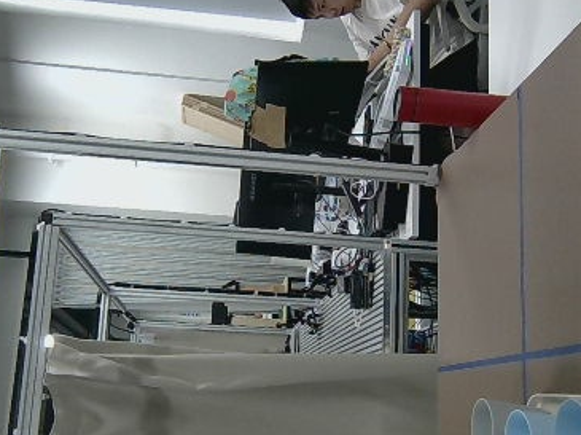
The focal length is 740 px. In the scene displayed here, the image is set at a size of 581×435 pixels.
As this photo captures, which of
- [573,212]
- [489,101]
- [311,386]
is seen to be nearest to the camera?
[573,212]

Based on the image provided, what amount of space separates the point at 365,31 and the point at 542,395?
2.042 metres

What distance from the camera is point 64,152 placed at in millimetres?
1429

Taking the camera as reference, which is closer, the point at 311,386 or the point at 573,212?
the point at 573,212

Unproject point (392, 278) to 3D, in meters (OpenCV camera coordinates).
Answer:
(0.284, 0.169, 2.039)

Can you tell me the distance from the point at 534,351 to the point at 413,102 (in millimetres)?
541

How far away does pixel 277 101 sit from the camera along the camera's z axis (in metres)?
2.255

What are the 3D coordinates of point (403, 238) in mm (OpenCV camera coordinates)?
(318, 58, 2062)

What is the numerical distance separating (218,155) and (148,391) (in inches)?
29.57

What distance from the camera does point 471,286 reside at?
123.1cm

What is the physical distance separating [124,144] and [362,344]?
1113mm

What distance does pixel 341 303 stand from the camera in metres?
2.593

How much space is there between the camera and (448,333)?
52.61 inches

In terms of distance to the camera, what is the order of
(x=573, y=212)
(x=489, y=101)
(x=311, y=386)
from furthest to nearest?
(x=311, y=386), (x=489, y=101), (x=573, y=212)

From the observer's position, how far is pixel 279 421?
6.178ft

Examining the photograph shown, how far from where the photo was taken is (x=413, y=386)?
1.915 metres

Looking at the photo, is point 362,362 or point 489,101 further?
point 362,362

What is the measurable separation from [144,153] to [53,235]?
2.262 ft

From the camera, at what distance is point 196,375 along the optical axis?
1.891 metres

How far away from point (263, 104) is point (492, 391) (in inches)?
53.77

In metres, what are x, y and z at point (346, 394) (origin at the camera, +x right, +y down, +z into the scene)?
(0.146, 0.465, 1.907)

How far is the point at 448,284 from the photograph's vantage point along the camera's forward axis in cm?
136.1
